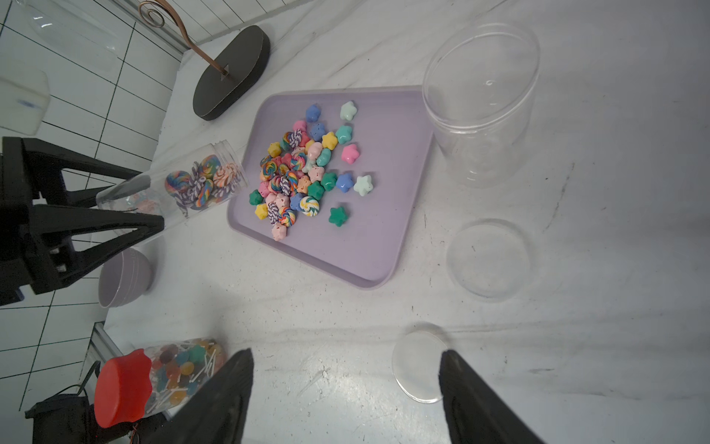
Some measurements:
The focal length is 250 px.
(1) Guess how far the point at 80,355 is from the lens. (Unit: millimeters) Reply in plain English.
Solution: The picture puts the point at 80,355 at a depth of 615 mm.
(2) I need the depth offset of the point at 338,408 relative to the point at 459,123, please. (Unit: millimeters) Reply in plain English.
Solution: The extra depth of the point at 338,408 over the point at 459,123 is 121 mm.
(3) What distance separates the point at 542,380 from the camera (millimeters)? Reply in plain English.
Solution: The camera sees the point at 542,380 at a depth of 196 mm.
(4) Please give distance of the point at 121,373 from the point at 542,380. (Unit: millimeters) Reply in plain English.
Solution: Straight-line distance, the point at 121,373 to the point at 542,380: 414 mm.
